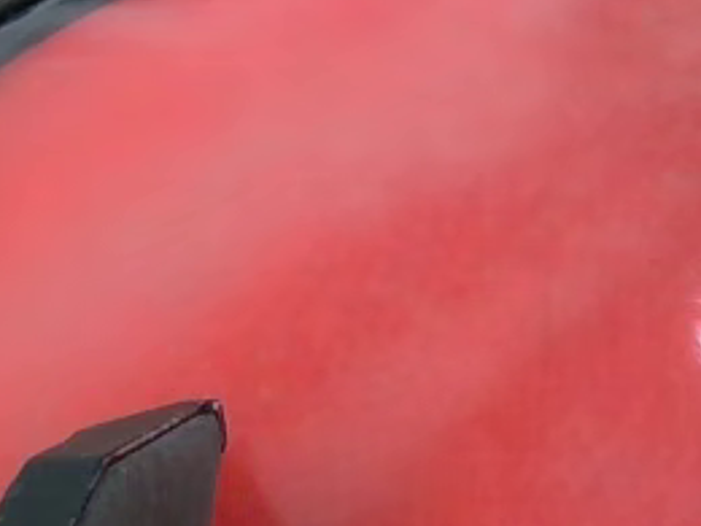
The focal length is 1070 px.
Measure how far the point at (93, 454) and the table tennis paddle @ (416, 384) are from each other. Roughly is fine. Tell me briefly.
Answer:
Around 4cm, point to point.
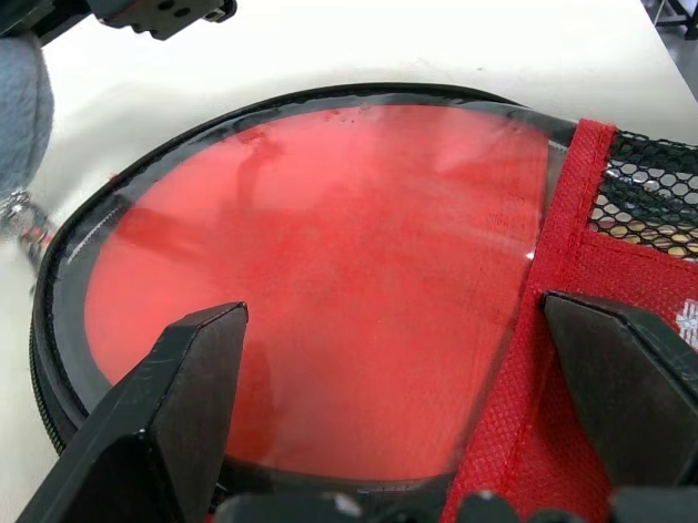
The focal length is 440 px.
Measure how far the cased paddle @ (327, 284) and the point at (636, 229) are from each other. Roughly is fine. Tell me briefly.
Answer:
Around 8cm, point to point.
